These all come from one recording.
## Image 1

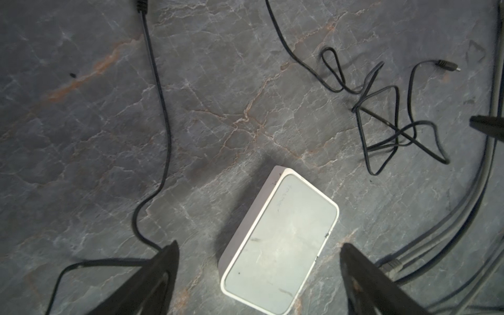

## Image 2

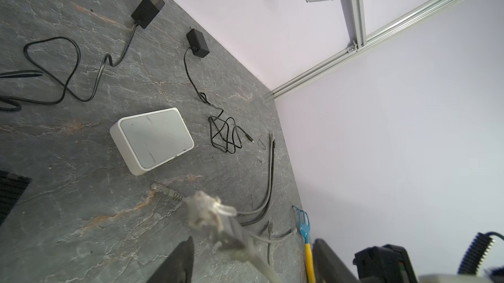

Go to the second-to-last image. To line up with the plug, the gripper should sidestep right.
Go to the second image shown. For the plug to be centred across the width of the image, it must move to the right.
